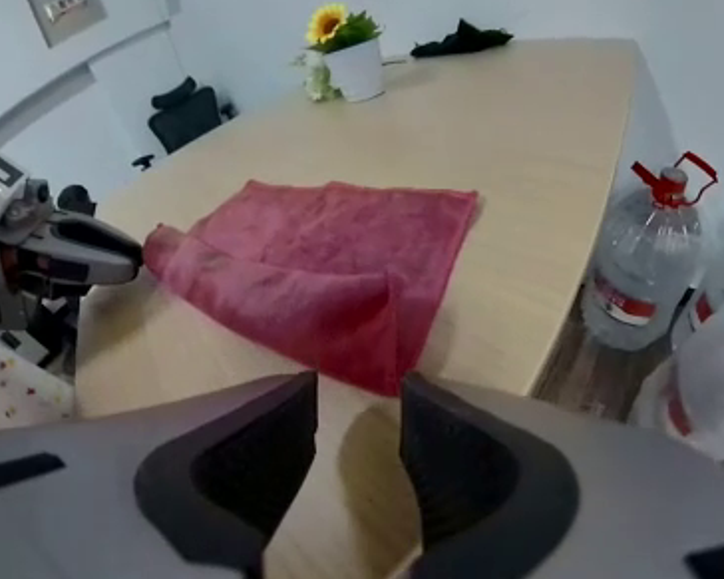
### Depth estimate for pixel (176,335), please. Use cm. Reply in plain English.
Relative to the camera, pixel (176,335) sits at a depth of 19.7 centimetres.

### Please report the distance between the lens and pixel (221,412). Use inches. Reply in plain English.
The estimated depth of pixel (221,412) from the camera is 3.0 inches.

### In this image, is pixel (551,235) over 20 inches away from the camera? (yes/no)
no

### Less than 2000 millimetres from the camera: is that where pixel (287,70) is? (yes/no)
yes

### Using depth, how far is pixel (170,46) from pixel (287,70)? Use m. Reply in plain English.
The real-world distance between pixel (170,46) and pixel (287,70) is approximately 1.298 metres.

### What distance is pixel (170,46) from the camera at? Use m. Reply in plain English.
The z-distance from the camera to pixel (170,46) is 1.511 metres.

